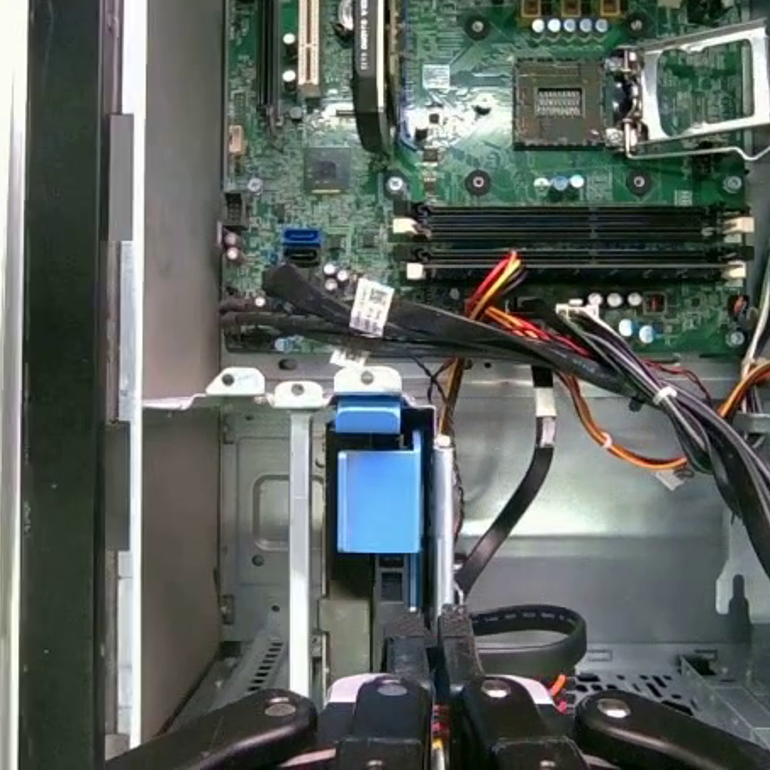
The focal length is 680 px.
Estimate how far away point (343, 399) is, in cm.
17.5
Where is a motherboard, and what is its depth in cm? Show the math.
Location: (429, 107)
Edges: (228, 155), (740, 155)
Span in pixels = 740 - 228 = 512 px
True span ≈ 23.8 cm
Depth = focal length * true span / span in pixels = 680 * 23.8 / 512 = 31.6 cm
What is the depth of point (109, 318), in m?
0.164
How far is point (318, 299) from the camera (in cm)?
25.3
